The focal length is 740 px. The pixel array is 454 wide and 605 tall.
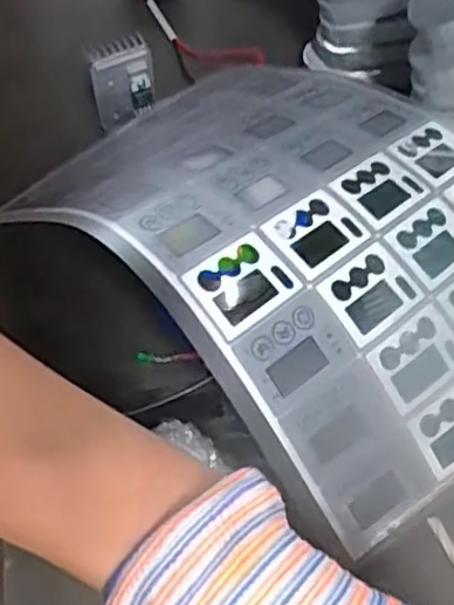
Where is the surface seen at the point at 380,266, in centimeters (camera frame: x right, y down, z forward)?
(6.1, -1.4, 29.8)

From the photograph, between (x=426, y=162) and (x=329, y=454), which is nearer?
(x=329, y=454)

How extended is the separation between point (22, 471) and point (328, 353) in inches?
5.12

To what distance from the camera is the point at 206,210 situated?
0.289 meters

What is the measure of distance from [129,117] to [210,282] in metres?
0.177

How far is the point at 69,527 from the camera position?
0.589ft

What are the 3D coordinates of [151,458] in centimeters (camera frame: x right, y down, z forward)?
(-2.1, 4.3, 19.7)

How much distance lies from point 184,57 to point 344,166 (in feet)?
0.577

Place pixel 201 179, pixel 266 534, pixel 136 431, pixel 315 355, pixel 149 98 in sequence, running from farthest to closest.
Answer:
pixel 149 98, pixel 201 179, pixel 315 355, pixel 136 431, pixel 266 534

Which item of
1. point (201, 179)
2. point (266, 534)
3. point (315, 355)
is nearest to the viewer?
point (266, 534)

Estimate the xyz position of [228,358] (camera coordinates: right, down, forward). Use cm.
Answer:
(0.0, 2.1, 26.7)

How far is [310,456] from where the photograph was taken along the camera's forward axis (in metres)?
0.275

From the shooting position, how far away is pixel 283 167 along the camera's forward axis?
0.314 metres

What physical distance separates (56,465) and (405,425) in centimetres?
15.5

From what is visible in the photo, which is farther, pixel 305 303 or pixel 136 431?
pixel 305 303

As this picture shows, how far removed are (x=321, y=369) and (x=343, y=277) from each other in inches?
1.51

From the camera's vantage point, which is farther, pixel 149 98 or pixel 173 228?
pixel 149 98

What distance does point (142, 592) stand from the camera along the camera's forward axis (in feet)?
0.548

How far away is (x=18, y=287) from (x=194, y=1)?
0.250 meters

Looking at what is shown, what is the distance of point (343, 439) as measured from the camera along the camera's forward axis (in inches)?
11.12

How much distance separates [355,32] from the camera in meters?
0.417

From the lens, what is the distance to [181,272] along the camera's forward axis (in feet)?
0.882

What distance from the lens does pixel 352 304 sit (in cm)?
28.6
